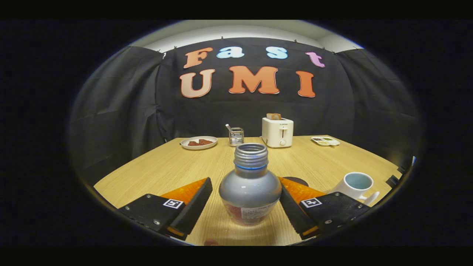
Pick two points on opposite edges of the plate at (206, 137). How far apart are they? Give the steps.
True size ~ 18.6 cm
Edge pixels: (180, 144), (217, 141)
Size in pixels = sqrt((217 - 180)**2 + (144 - 141)**2) = 37 px
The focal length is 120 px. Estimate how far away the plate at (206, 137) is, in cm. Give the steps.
Distance = focal length * true size / size in pixels = 120 * 18.6 / 37 = 60.3 cm
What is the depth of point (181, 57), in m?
0.64
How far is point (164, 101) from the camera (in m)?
0.70
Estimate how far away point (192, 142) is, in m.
0.58
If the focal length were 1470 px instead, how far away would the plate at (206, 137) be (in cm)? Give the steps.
Distance = focal length * true size / size in pixels = 1470 * 18.6 / 37 = 739.0 cm
